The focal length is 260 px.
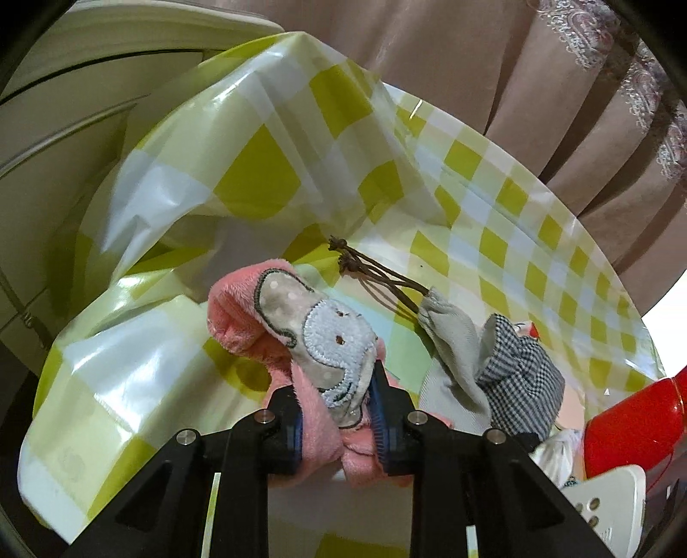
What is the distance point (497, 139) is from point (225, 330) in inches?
20.01

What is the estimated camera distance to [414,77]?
1.100 feet

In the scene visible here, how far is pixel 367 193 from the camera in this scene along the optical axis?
0.809 feet

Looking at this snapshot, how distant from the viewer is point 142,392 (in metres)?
0.09

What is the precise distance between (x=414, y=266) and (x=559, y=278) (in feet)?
1.17

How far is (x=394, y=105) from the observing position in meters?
0.34

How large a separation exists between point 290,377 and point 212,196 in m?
0.10

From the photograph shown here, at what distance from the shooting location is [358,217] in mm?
253

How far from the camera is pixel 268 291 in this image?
9.3cm

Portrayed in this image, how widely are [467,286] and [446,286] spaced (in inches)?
1.59

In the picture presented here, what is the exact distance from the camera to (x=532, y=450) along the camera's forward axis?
0.392ft

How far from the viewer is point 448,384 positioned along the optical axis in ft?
0.60

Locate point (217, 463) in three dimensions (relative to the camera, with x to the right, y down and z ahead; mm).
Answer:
(-35, 49, 60)

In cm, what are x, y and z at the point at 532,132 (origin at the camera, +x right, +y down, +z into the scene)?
(34.2, -28.7, 30.7)

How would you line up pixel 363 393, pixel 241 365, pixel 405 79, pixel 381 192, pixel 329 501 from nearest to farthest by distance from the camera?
1. pixel 363 393
2. pixel 329 501
3. pixel 241 365
4. pixel 381 192
5. pixel 405 79

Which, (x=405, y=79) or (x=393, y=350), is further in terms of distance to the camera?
(x=405, y=79)

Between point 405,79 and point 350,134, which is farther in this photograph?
point 405,79
